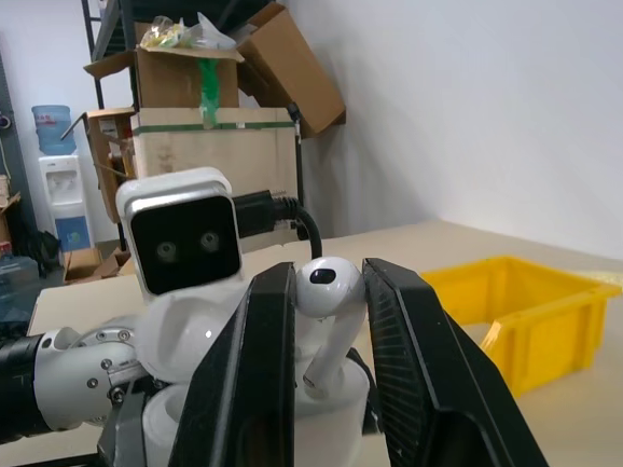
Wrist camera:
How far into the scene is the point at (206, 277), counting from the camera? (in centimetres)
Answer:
18.4 cm.
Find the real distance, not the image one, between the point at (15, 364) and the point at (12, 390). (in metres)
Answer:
0.014 m.
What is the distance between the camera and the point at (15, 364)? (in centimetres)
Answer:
22.6 cm.
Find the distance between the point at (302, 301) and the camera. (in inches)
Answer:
3.8 in.
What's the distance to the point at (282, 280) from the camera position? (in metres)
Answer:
0.084 m.
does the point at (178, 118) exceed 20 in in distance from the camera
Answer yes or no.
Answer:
Yes.
